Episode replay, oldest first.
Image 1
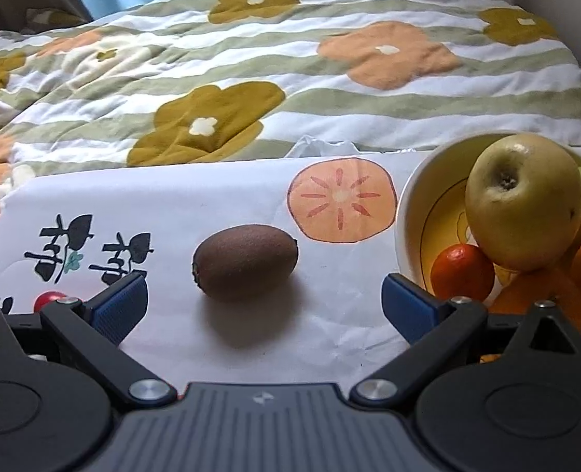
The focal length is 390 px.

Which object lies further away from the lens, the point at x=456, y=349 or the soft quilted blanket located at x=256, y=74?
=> the soft quilted blanket located at x=256, y=74
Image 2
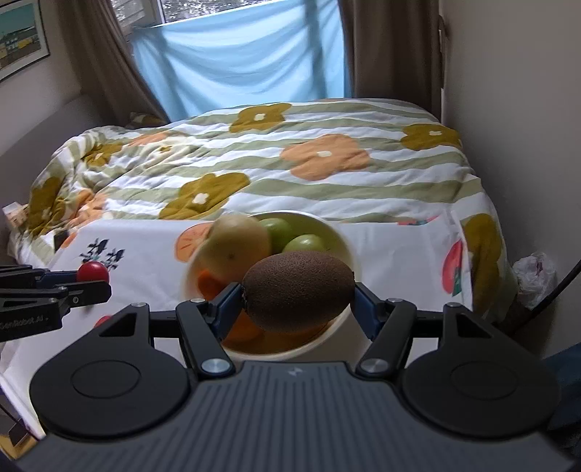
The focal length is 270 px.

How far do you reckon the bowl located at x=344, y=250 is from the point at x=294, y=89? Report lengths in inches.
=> 56.6 inches
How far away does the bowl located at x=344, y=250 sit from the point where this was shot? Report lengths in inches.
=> 11.8 inches
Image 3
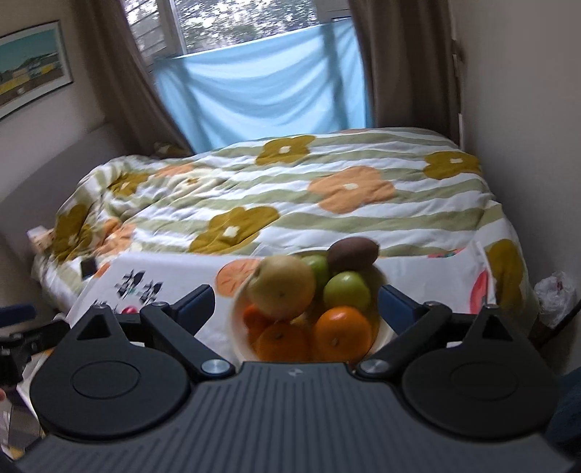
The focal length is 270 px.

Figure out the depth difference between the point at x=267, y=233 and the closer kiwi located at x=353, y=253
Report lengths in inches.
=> 17.8 inches
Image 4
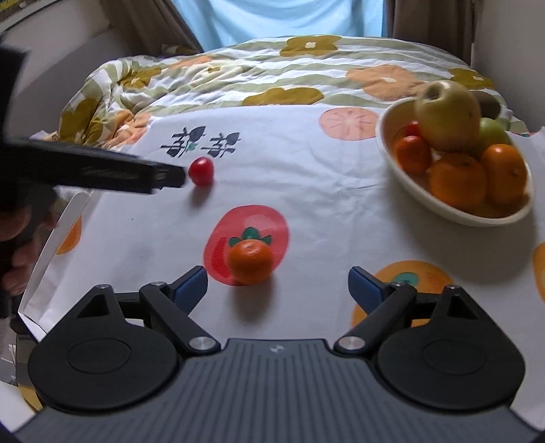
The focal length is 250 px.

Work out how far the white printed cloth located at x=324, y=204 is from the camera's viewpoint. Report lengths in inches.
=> 9.5 inches
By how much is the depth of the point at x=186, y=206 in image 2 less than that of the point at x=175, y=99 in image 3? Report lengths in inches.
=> 30.7 inches
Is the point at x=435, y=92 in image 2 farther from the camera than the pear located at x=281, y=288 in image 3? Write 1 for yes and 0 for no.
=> 1
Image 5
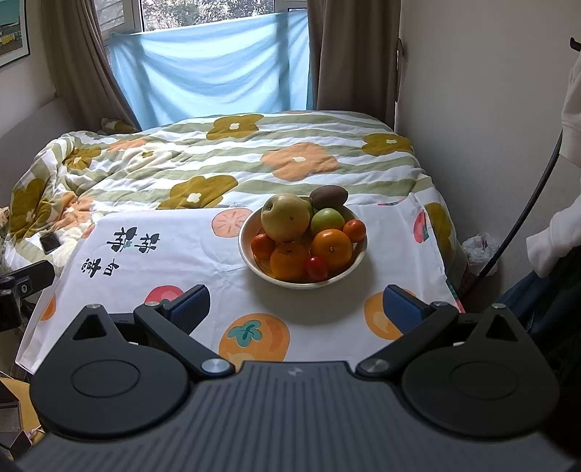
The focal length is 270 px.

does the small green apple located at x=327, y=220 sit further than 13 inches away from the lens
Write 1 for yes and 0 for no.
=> 1
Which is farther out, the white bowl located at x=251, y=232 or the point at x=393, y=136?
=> the point at x=393, y=136
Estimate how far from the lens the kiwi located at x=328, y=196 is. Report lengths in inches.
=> 17.8 inches
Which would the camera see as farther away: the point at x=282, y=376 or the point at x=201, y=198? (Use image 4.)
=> the point at x=201, y=198
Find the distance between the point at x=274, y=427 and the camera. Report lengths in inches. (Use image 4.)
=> 1.3 inches
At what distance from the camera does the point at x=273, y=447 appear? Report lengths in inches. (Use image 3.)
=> 1.4 inches
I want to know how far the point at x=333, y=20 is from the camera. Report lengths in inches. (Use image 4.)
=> 46.5 inches
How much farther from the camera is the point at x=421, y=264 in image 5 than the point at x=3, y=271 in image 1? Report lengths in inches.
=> 4.7 inches
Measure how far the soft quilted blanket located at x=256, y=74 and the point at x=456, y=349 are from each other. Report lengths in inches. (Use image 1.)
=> 29.0 inches
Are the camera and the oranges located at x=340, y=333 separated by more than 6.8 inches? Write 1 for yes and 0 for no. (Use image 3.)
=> 1
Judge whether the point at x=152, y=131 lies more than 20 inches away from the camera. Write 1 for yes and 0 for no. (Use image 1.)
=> 1
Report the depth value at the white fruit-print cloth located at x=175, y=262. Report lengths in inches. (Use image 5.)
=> 17.1 inches
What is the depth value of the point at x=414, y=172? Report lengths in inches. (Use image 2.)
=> 28.3 inches
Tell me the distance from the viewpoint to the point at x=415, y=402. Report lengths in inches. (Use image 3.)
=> 1.7 inches
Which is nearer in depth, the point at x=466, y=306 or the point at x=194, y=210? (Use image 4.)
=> the point at x=466, y=306
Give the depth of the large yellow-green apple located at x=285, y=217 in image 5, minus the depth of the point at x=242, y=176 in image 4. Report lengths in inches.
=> 3.6 inches
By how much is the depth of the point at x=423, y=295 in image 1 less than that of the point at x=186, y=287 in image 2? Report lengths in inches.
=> 7.0 inches
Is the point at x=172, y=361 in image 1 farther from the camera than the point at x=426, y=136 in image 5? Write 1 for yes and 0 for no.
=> 0
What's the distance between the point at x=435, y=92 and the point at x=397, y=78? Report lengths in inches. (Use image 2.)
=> 8.3 inches
